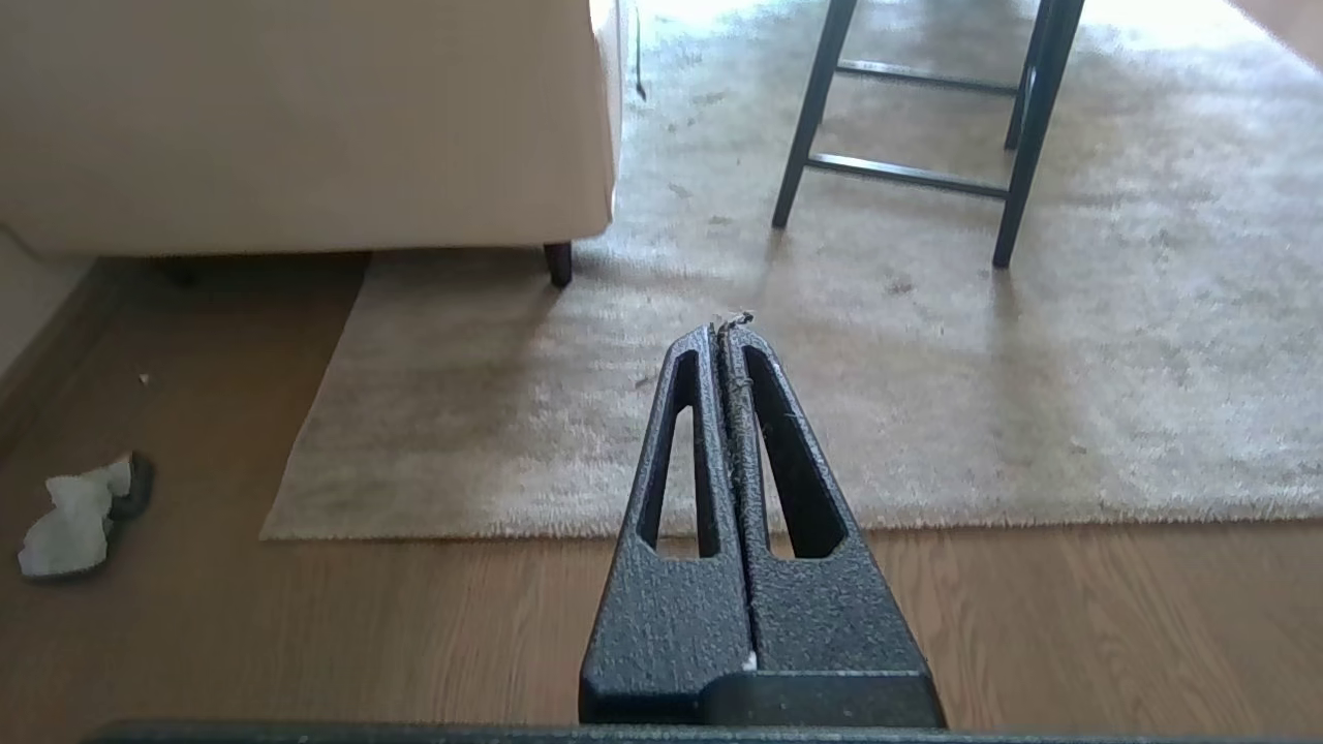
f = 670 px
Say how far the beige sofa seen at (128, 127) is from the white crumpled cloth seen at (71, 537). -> roughly 49.1 centimetres
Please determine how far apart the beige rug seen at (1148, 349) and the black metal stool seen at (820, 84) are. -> roughly 61.6 centimetres
